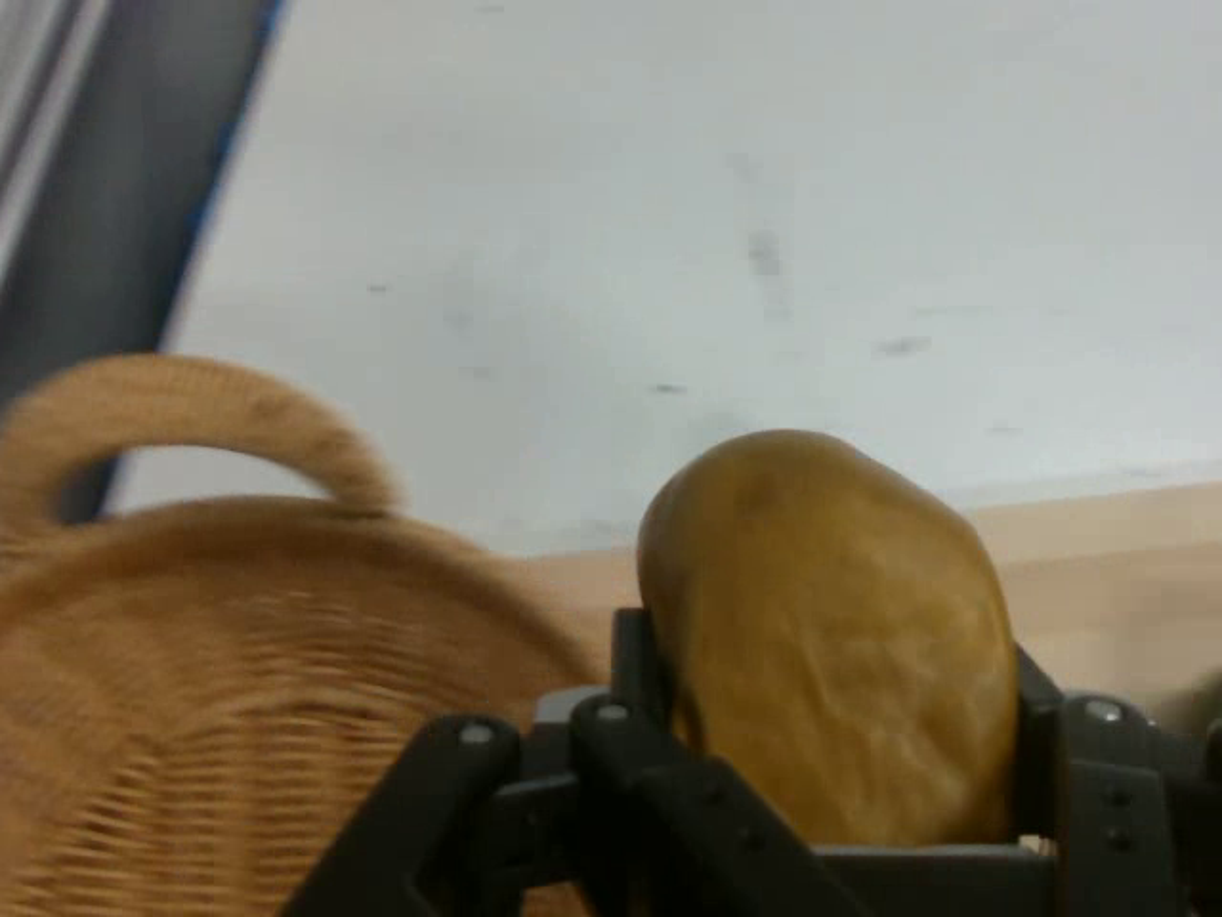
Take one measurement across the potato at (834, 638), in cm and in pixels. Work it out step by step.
Actual size: about 4.5 cm
Edge pixels: (659, 638), (1014, 638)
Size in pixels = 1014 - 659 = 355 px
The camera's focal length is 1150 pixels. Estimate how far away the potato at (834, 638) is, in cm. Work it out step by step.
Distance from the camera = focal length * actual size / size in pixels = 1150 * 4.5 / 355 = 14.6 cm
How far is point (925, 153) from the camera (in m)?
0.45
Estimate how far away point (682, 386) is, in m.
0.42
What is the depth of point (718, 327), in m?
0.43
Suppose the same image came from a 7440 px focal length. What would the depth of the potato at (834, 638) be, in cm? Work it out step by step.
Distance from the camera = focal length * actual size / size in pixels = 7440 * 4.5 / 355 = 94.3 cm
